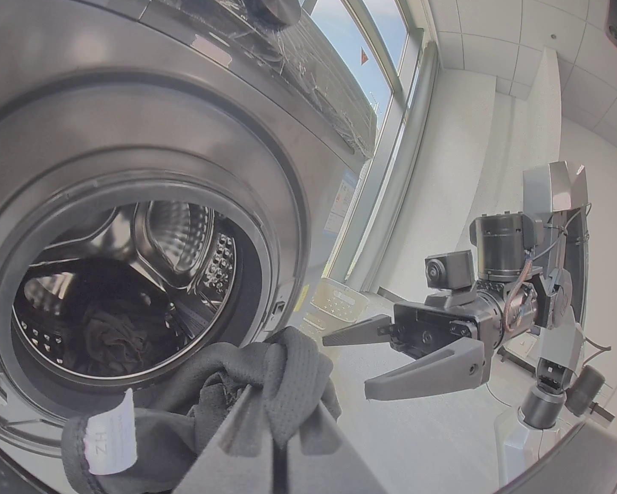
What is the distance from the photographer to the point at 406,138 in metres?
1.949

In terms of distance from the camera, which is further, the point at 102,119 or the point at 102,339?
the point at 102,339

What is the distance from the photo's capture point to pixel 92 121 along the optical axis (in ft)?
0.279

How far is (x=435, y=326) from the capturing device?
162 mm

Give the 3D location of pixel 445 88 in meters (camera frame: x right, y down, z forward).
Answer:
(1.603, -1.763, 2.016)

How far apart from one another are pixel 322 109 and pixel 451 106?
272.7 cm

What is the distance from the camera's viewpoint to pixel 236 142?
18.1cm

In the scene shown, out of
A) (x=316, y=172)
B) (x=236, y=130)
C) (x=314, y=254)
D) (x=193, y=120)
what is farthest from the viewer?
(x=314, y=254)

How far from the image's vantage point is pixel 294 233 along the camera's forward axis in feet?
1.010

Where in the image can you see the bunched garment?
(241, 366)

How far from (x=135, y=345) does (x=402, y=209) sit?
2368 mm

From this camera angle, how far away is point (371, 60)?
1370mm

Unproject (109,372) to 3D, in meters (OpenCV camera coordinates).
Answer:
(-0.286, 0.187, 0.215)

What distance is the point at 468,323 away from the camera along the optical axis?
0.441 ft

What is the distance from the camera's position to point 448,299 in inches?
6.49

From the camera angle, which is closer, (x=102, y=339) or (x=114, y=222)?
(x=102, y=339)

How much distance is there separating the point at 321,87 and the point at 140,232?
0.414m

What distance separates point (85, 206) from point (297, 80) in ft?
0.699
